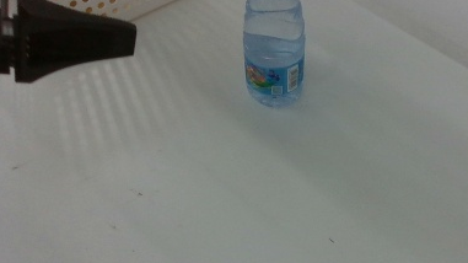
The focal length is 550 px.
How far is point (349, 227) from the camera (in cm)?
52.9
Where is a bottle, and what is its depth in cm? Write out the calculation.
Pixel: (273, 16)
Opposite edges: (243, 39), (304, 39)
Span in pixels = 304 - 243 = 61 px
Real span ≈ 6.1 cm
Depth = focal length × real span / span in pixels = 550 × 6.1 / 61 = 55.0 cm
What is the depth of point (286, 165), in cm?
56.7
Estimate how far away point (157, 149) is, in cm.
56.9
